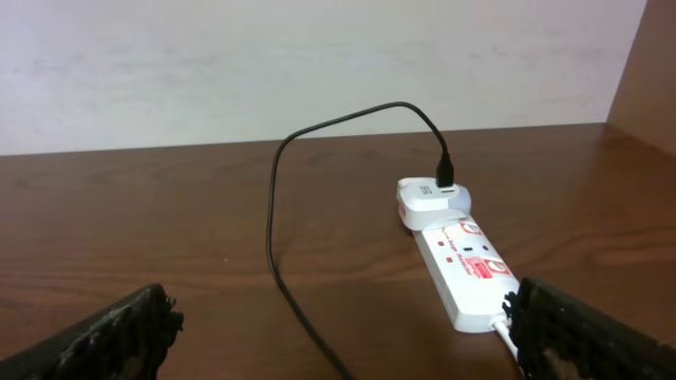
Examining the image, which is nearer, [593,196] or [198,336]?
[198,336]

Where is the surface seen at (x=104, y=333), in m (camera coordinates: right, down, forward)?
(-0.048, 0.030, 0.071)

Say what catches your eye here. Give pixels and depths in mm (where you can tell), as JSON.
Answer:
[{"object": "charger cable", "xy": [270, 211]}, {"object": "socket", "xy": [464, 268], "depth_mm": 293}]

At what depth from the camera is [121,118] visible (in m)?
0.57

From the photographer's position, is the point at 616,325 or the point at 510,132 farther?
the point at 510,132

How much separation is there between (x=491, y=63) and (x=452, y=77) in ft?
0.22

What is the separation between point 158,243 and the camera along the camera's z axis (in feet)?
1.24

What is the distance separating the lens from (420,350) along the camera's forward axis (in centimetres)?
25.4

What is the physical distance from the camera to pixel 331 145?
1.911ft

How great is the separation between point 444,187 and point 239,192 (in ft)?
0.87

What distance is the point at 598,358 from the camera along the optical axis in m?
0.07

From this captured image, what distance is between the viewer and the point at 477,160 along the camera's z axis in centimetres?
51.8

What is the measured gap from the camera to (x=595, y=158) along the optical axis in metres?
0.51

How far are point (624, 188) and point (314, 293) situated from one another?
429mm

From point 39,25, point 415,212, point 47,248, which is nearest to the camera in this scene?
point 415,212

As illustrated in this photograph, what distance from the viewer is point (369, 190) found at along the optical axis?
45.3 centimetres

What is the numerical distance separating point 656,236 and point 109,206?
64.2 cm

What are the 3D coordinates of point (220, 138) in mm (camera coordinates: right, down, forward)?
(-202, -87, 602)
